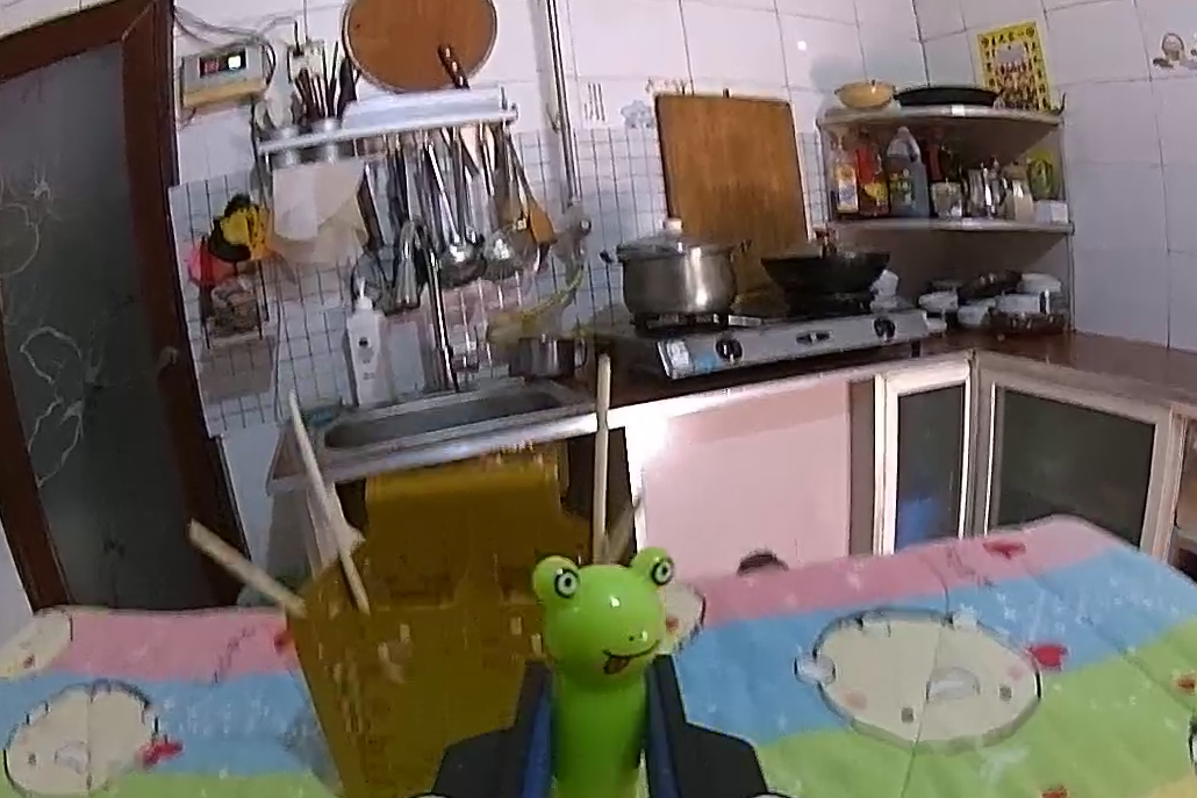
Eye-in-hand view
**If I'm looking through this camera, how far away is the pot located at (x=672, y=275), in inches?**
Roughly 55in.

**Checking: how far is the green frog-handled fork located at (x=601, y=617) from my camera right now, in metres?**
The depth is 0.10m.

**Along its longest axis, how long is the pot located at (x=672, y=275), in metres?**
I'd guess 0.24m.

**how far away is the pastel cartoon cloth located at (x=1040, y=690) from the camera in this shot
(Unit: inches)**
About 14in.

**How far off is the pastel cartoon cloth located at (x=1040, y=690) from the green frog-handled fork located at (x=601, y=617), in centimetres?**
Close to 38cm.

